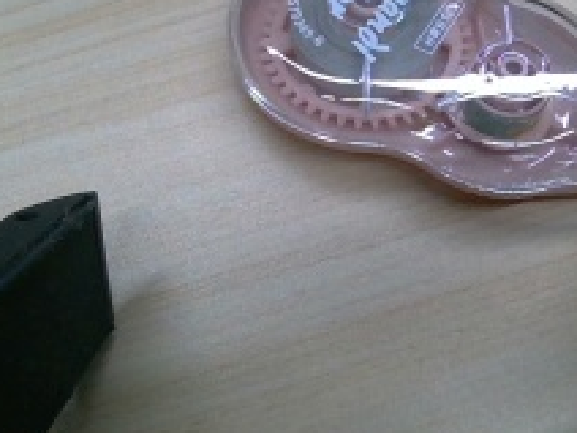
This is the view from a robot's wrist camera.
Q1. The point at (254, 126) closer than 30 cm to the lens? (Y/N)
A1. Y

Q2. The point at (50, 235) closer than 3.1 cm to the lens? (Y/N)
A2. N

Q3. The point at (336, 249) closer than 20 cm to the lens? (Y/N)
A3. Y

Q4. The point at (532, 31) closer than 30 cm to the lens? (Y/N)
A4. Y

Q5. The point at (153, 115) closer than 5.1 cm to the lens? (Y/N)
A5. N

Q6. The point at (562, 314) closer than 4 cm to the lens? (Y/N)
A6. N

